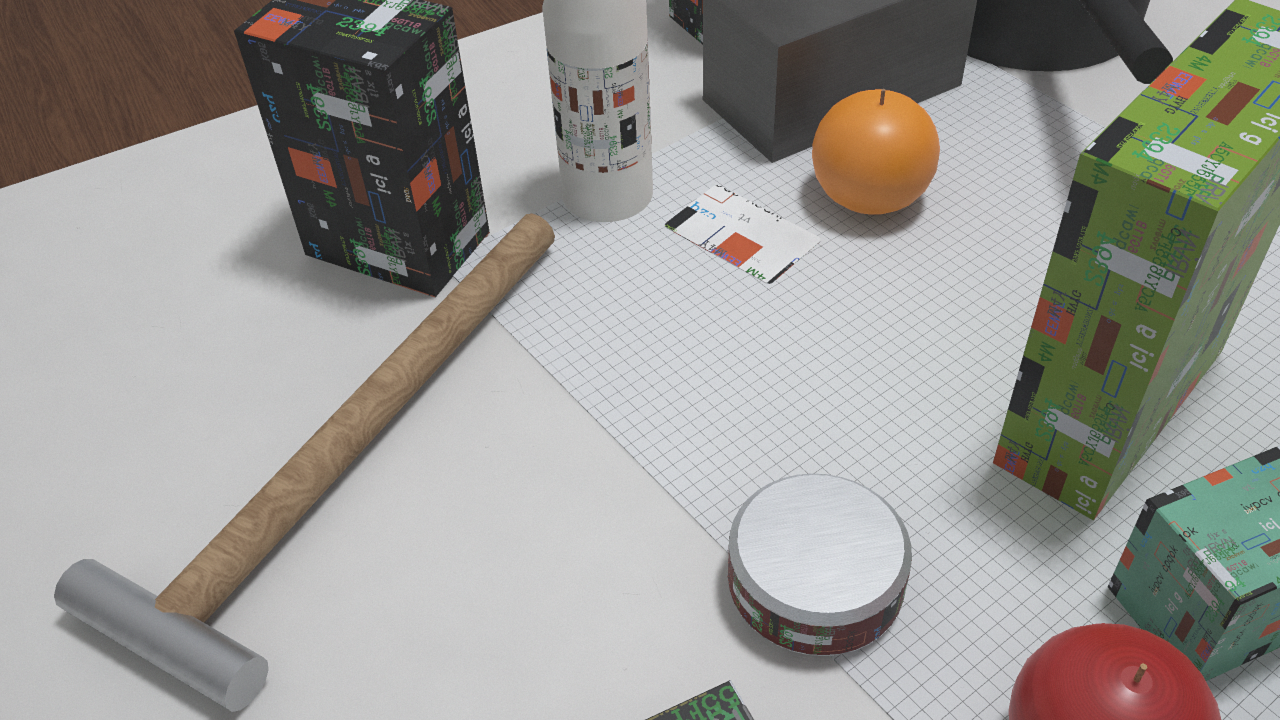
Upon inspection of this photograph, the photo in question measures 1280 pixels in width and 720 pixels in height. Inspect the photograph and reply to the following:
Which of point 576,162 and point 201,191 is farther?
point 201,191

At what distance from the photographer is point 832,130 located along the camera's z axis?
739 mm

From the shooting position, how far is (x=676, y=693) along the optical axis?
55.5 centimetres

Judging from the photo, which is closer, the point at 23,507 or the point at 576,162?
the point at 23,507

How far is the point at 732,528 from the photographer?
1.890 ft

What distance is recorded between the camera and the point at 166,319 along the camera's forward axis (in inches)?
28.96

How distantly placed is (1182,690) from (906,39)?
48.0 cm

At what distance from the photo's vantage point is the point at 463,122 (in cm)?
70.7

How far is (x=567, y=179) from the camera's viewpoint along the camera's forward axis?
770mm

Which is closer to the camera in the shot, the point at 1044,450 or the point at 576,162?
the point at 1044,450

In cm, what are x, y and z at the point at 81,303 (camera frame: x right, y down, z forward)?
(-34.4, -3.5, 74.8)

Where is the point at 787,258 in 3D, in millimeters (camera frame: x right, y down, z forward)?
(91, -63, 749)

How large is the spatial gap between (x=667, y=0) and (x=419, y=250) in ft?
1.203

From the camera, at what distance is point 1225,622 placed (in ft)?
1.662

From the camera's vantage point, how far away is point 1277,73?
520 millimetres

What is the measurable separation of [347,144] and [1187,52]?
427 mm

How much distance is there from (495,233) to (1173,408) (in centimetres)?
41.1
